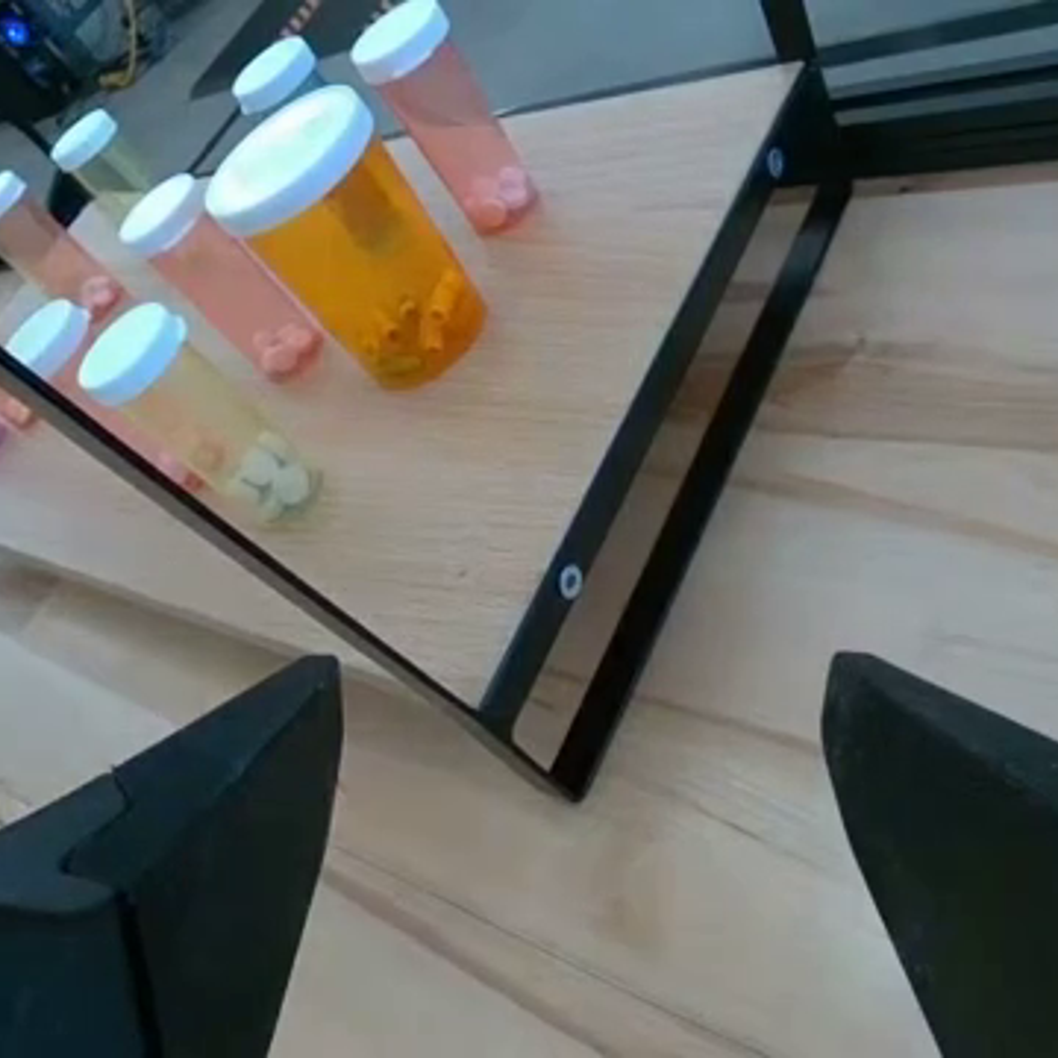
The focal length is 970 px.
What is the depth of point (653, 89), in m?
0.256
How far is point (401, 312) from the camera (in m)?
0.222
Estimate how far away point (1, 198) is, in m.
0.338
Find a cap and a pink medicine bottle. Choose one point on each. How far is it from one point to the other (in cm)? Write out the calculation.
Cap: pixel (295, 157), depth ≈ 19.7 cm
Pink medicine bottle: pixel (407, 57), depth ≈ 22.0 cm
Difference across the image ≈ 3.8 cm
Depth difference = 22.0 - 19.7 = 2.3 cm
Total distance = √(difference across the image² + depth difference²) = √(3.8² + 2.3²) = 4.4 cm
